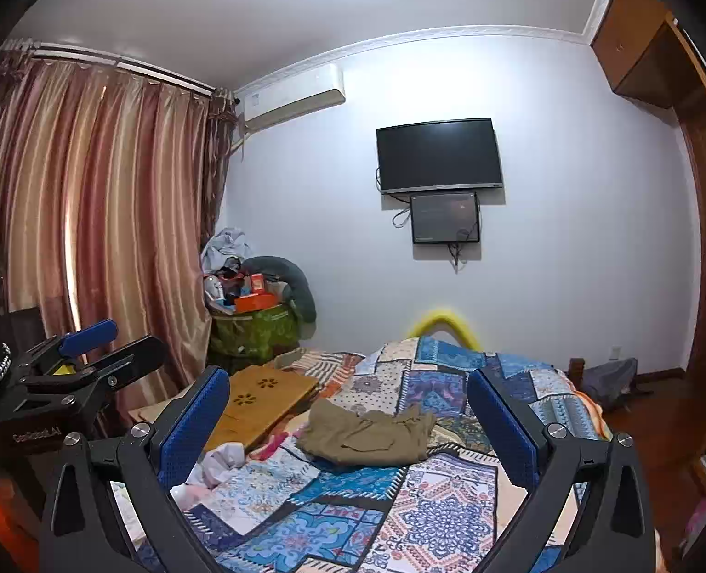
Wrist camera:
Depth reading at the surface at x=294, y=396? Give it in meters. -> The distance from the camera to the surface at x=294, y=396 is 0.87 meters.
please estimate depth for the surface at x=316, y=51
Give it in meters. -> Looking through the camera, the surface at x=316, y=51 is about 1.62 meters away.
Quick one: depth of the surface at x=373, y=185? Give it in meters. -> In camera coordinates, the surface at x=373, y=185 has a depth of 1.71 meters.
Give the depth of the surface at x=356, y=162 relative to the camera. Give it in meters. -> From where the picture was taken, the surface at x=356, y=162 is about 1.73 meters away.
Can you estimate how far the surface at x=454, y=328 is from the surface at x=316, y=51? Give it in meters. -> The direct distance between the surface at x=316, y=51 and the surface at x=454, y=328 works out to 2.25 meters.
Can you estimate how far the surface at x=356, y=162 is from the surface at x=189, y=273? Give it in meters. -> Going straight from the surface at x=189, y=273 to the surface at x=356, y=162 covers 1.35 meters.
